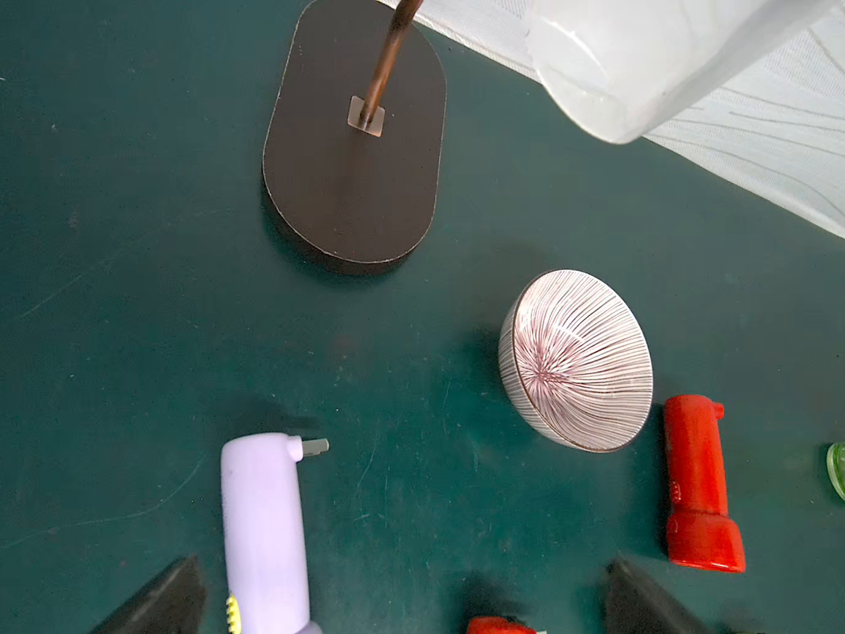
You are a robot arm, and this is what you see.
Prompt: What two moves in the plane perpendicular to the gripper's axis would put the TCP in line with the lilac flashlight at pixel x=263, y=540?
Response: It's 6.6 centimeters to the left and 6.9 centimeters down.

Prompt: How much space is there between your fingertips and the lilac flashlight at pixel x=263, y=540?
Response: It's 11.9 centimeters.

